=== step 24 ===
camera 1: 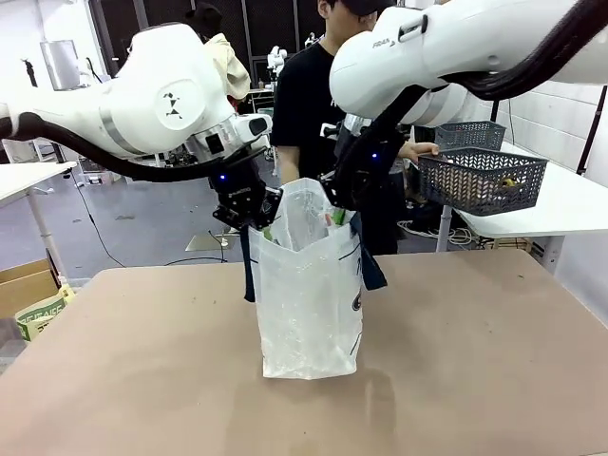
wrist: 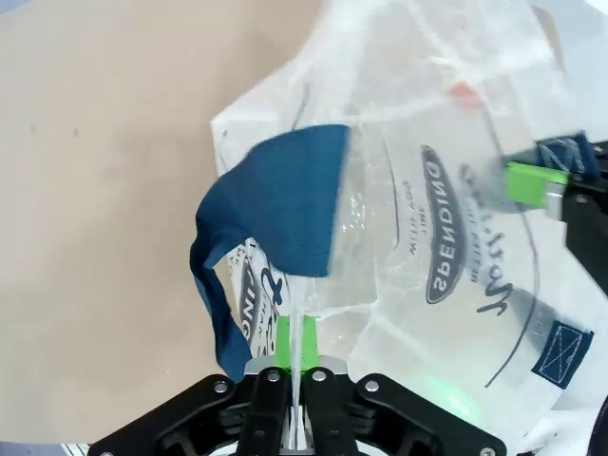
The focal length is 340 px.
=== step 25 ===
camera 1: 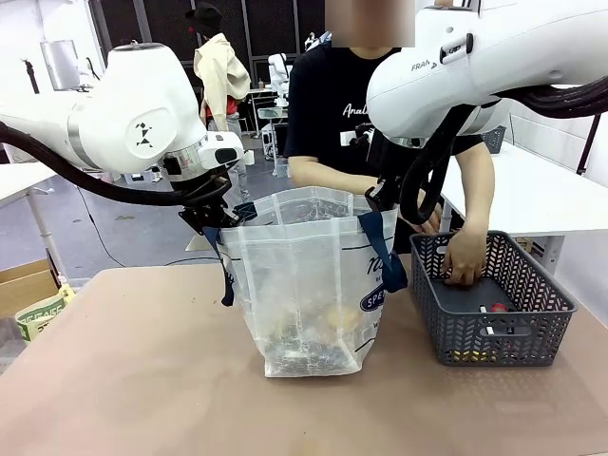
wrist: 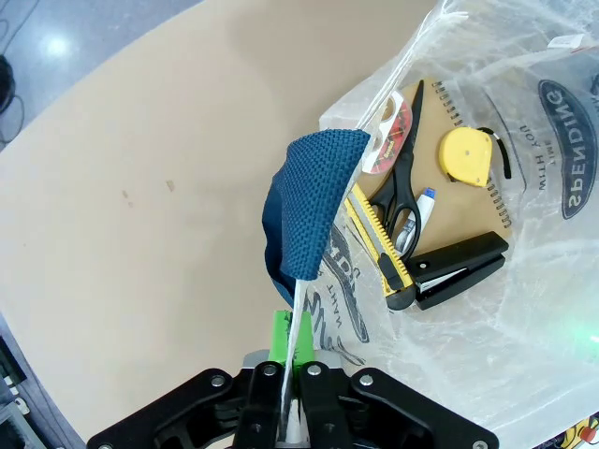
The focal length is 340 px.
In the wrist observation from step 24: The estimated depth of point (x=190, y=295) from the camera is 38.1 centimetres.
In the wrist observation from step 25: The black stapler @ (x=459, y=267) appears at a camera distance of 28.8 centimetres.
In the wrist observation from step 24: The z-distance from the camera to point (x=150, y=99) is 33.3 centimetres.
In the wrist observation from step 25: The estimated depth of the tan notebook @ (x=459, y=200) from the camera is 31.2 centimetres.
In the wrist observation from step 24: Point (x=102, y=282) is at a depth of 34.5 centimetres.
